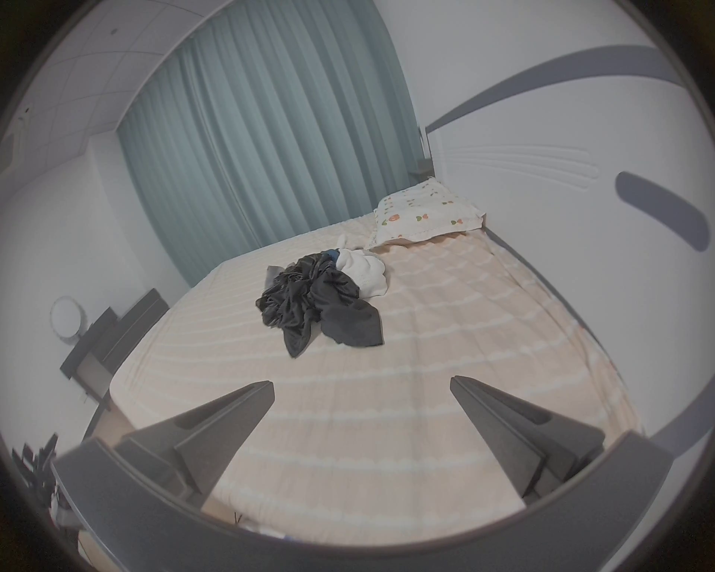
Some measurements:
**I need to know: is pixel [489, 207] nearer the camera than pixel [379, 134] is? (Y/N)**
Y

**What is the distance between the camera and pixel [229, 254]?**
1976 millimeters

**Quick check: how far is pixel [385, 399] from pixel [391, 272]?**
382 millimeters

